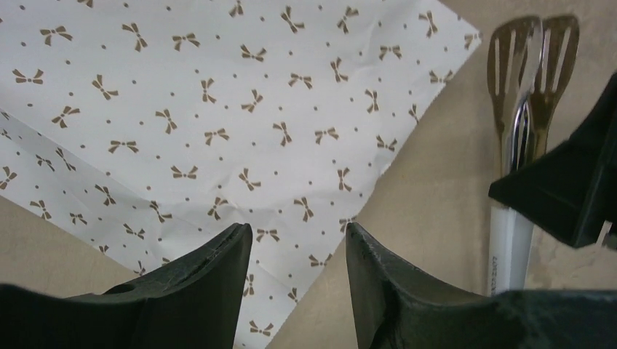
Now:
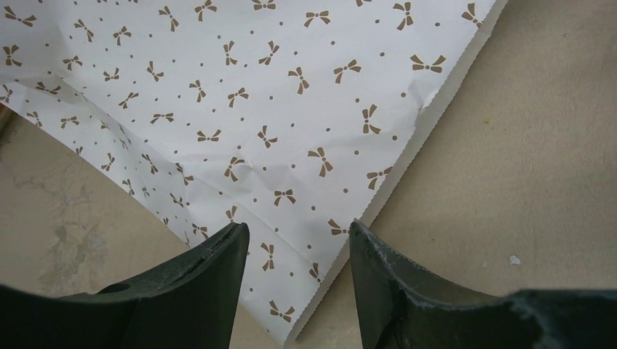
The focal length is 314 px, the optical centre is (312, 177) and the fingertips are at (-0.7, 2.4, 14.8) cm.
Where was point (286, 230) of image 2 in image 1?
[268, 262]
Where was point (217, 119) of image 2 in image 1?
[192, 155]
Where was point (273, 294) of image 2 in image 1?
[253, 315]
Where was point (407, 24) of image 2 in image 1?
[374, 109]
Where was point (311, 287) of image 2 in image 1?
[288, 307]
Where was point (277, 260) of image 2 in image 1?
[257, 287]
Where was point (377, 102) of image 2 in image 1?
[349, 166]
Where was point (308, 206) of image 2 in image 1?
[291, 244]
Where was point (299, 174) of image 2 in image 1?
[284, 218]
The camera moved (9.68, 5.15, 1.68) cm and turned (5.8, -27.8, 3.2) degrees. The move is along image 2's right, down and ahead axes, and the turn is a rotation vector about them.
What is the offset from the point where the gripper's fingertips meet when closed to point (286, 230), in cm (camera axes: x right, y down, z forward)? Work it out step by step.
In image 1: (268, 262)
Lens distortion: small
Without the rotation = (268, 262) rotated by (-5.8, 27.8, -3.2) degrees = (433, 302)
Shift in x = 433 - 286 = 147 px
Pixels from centre = 433 - 312 = 121 px
Depth = (focal length * move right - pixels from centre * move ahead) / shift = (314 * 9.68 - 121 * 1.68) / 147 = (3039.52 - 203.28) / 147 = 2836.24 / 147 = 19.3 cm
Right of the camera = (x - centre x) * depth / focal length = (286 - 312) * 19.3 / 314 = -1.6 cm
Down from the camera = (y - centre y) * depth / focal length = (230 - 177) * 19.3 / 314 = 3.3 cm
Offset = (right, down, depth) - fingertips = (-1.6, 3.3, 19.3) - (-0.7, 2.4, 14.8) = (-0.9, 0.9, 4.5) cm
Between the fingers? no
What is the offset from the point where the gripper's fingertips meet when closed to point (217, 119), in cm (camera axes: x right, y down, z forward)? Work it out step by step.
In image 1: (192, 155)
Lens distortion: small
Without the rotation = (192, 155) rotated by (-5.8, 27.8, -3.2) degrees = (350, 190)
Shift in x = 350 - 217 = 133 px
Pixels from centre = 350 - 312 = 38 px
Depth = (focal length * move right - pixels from centre * move ahead) / shift = (314 * 9.68 - 38 * 1.68) / 133 = (3039.52 - 63.84) / 133 = 2975.68 / 133 = 22.4 cm
Right of the camera = (x - centre x) * depth / focal length = (217 - 312) * 22.4 / 314 = -6.8 cm
Down from the camera = (y - centre y) * depth / focal length = (119 - 177) * 22.4 / 314 = -4.1 cm
Offset = (right, down, depth) - fingertips = (-6.8, -4.1, 22.4) - (-0.7, 2.4, 14.8) = (-6.1, -6.5, 7.6) cm
Between the fingers? no
